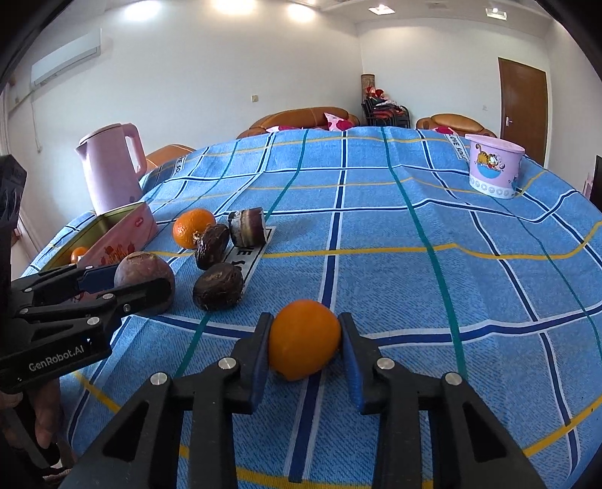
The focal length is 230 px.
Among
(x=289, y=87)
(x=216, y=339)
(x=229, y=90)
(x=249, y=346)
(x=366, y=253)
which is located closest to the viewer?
(x=249, y=346)

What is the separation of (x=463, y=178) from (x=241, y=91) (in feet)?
8.988

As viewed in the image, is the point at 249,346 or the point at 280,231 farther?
the point at 280,231

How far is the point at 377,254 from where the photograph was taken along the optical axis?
171mm

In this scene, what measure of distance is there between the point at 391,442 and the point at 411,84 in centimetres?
451.9

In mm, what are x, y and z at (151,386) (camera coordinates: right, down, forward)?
(-51, 46, 55)

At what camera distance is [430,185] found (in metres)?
0.272

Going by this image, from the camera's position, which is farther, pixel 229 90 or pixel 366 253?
pixel 229 90

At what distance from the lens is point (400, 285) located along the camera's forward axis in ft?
0.462

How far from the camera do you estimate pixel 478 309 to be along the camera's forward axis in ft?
0.358

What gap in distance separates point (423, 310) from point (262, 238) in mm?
138

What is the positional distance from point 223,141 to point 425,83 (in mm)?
3382

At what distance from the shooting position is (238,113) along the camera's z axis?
232.7 cm

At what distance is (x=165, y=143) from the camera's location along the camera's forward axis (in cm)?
188.5

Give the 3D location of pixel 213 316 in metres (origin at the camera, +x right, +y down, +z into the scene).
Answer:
(-0.058, 0.047, 0.142)

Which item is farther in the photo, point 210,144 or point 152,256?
point 210,144

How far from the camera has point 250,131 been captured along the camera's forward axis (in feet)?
7.737

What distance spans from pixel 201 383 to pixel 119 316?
76 mm

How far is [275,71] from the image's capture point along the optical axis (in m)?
2.403

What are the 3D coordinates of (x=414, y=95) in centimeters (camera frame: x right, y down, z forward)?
(194.1, -262.3, 306.2)

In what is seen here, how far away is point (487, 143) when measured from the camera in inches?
8.75

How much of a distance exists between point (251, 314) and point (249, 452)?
0.282 feet

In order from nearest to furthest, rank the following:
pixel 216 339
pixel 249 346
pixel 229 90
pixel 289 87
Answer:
1. pixel 249 346
2. pixel 216 339
3. pixel 229 90
4. pixel 289 87
